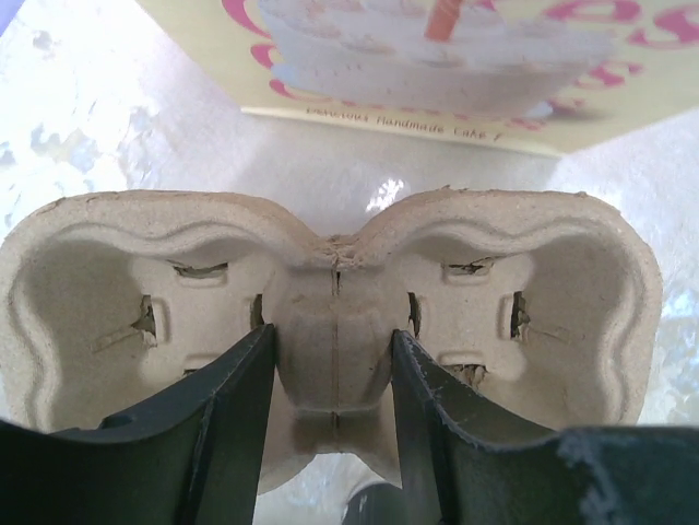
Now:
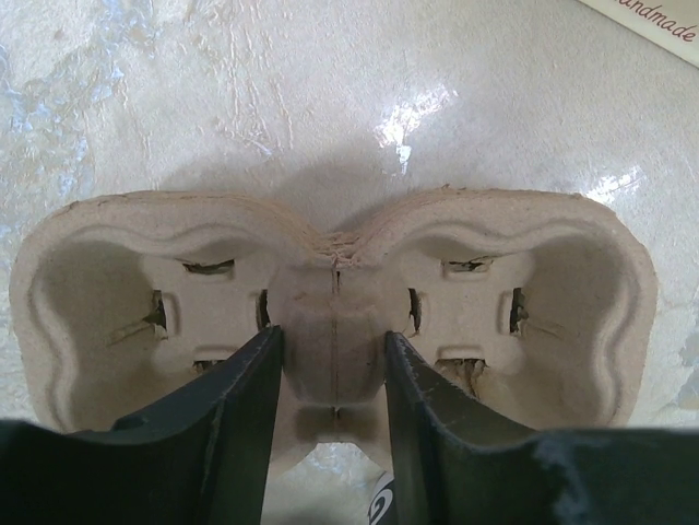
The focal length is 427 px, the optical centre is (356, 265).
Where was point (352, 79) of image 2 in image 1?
hidden
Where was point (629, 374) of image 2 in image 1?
moved
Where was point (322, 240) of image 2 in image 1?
moved
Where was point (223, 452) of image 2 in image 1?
on the gripper
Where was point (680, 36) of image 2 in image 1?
[435, 131]
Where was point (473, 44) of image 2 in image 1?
[306, 174]
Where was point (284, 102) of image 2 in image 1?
hidden
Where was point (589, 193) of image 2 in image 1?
hidden
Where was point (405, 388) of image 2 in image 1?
on the gripper
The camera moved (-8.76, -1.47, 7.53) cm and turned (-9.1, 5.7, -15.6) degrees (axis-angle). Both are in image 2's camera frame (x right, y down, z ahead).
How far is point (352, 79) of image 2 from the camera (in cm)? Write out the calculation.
Match in image 1: hidden, so can't triangulate
Depth by eye ≈ 18.9 cm
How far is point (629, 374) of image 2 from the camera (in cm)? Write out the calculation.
Match in image 1: it moved, so can't triangulate
Depth by eye ≈ 14.7 cm
